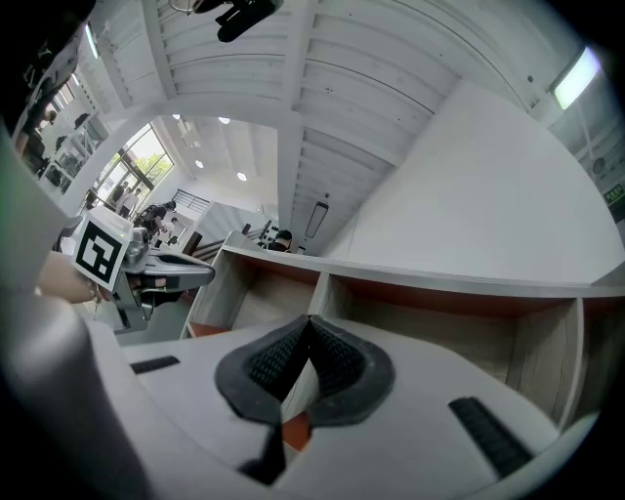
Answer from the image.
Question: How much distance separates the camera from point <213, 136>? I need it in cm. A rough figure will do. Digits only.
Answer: 271

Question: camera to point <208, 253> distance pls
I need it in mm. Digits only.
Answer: 2850

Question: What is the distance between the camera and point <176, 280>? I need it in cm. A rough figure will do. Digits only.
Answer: 15

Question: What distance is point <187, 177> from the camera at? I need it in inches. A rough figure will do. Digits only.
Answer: 177

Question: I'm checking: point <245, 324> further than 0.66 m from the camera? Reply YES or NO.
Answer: NO

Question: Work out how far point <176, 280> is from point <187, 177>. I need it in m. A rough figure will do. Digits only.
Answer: 6.98

